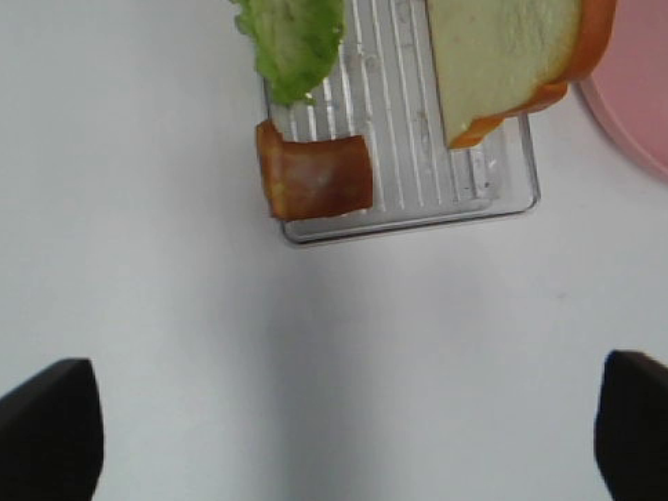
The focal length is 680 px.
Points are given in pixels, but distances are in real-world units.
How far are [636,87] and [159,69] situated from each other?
27.7 centimetres

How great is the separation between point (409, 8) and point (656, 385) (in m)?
0.33

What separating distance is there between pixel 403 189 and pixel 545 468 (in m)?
0.18

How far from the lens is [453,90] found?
0.37m

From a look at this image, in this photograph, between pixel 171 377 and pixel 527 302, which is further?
pixel 527 302

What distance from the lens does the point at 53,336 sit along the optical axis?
1.164 ft

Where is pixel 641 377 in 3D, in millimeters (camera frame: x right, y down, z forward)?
(48, 20, 106)

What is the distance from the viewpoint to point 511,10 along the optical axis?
308mm

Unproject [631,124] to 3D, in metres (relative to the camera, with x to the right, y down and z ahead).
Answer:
(0.175, -0.074, 0.398)

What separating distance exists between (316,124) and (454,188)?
0.09m

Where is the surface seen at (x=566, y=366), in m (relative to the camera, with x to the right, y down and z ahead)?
(0.133, 0.066, 0.393)

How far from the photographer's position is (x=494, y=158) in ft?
1.29

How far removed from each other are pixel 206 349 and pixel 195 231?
0.06 m

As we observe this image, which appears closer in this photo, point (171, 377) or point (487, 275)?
point (171, 377)

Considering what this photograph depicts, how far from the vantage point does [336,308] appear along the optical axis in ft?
1.23

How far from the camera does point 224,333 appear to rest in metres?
0.37

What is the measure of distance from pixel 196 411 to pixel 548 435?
0.20m

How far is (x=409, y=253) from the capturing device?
1.258 feet

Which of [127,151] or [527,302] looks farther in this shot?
[527,302]

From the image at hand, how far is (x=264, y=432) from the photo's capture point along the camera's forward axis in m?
0.37

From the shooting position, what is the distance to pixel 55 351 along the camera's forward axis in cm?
35.5
